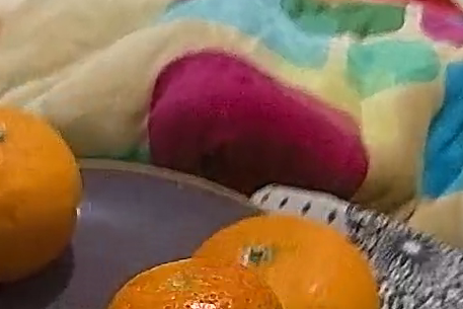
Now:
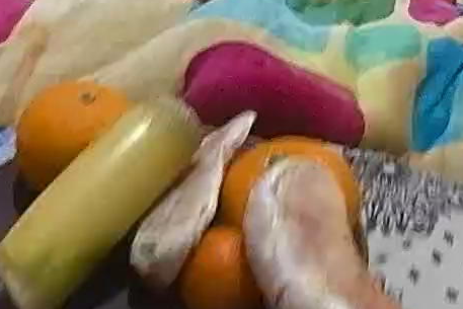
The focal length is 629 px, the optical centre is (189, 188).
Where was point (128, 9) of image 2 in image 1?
[95, 2]
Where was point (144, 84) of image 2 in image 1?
[105, 94]
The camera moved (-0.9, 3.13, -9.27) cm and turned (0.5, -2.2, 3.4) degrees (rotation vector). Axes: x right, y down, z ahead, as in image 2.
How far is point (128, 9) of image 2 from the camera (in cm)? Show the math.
Match in image 1: (95, 2)
Lens distortion: too large to triangulate
Depth by eye ≈ 61.8 cm
